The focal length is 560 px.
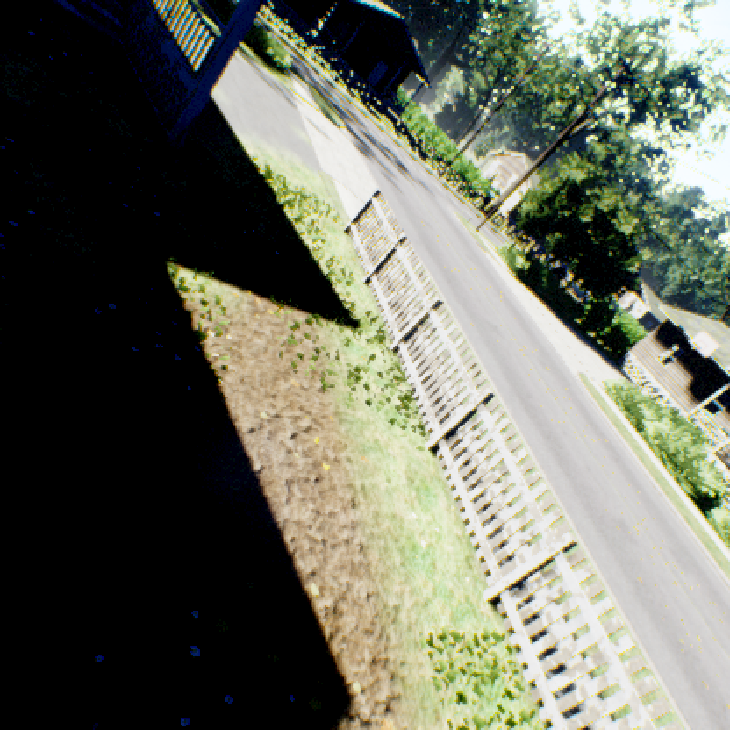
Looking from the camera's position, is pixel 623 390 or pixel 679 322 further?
pixel 679 322

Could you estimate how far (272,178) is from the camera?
13.0 meters

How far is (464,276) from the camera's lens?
70.7ft

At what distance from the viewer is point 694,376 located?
118 ft

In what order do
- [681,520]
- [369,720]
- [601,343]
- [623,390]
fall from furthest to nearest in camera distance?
[601,343]
[623,390]
[681,520]
[369,720]

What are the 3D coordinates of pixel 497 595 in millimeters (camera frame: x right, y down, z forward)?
(1550, 2703, 6349)

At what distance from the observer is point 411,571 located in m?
5.86

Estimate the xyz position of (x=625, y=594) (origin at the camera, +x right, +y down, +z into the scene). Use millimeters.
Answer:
(4605, 4052, 9574)

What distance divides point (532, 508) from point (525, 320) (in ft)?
61.7

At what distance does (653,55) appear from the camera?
147 feet

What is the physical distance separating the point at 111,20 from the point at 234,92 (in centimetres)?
548

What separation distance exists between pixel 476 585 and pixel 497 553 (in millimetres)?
461

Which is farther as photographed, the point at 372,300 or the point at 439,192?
the point at 439,192

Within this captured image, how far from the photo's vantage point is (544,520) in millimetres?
6352

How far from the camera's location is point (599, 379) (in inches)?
1075

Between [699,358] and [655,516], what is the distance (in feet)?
84.1

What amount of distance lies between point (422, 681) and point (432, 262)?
51.8 feet

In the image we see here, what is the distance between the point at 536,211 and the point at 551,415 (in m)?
21.9

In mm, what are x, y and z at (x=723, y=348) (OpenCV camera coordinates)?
(23456, -1016, 36675)

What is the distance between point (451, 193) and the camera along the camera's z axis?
45.6 metres

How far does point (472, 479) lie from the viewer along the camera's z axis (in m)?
7.49

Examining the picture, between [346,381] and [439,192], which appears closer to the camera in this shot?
[346,381]

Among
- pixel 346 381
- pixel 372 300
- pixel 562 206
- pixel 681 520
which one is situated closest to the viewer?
pixel 346 381
